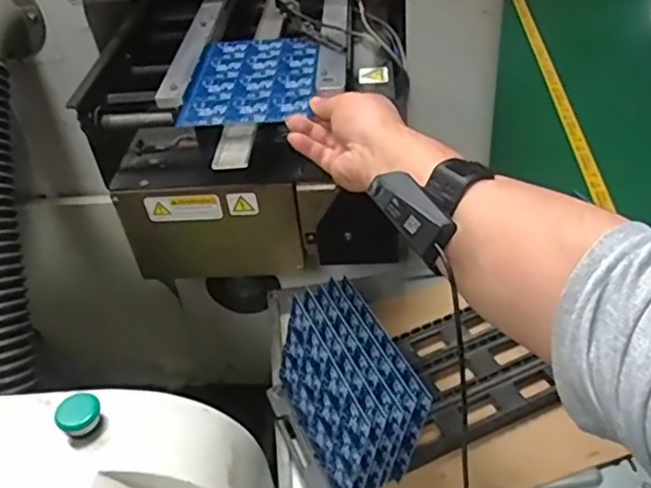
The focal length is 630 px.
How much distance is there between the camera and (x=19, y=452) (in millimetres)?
557

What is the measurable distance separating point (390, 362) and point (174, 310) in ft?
2.252

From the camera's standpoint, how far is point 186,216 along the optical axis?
2.795ft

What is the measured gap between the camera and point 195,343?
4.224 ft

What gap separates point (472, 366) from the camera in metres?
0.790

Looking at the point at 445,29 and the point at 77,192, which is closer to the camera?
the point at 445,29

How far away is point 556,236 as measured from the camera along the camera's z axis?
1.308 feet

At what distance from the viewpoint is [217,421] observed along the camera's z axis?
61.0 cm

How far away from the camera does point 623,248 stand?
1.229 ft

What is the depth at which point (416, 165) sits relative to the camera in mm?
509

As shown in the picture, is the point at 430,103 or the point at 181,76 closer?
the point at 181,76

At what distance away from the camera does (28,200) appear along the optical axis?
42.06 inches

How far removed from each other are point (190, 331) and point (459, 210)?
0.921m

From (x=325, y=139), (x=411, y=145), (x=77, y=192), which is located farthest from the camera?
(x=77, y=192)

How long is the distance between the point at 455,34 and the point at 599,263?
0.547m

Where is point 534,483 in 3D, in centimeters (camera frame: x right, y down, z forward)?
(22.6, 25.9, 69.3)

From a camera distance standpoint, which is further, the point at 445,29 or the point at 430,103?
the point at 430,103

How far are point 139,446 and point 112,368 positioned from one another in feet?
2.681

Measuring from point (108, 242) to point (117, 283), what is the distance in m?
0.107

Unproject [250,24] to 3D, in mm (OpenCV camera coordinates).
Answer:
(-115, -339, 973)

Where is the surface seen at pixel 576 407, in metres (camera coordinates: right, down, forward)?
(0.154, 0.101, 0.393)

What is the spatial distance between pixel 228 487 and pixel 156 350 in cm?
76.7

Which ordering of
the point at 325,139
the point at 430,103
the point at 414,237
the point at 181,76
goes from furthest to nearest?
1. the point at 430,103
2. the point at 181,76
3. the point at 325,139
4. the point at 414,237
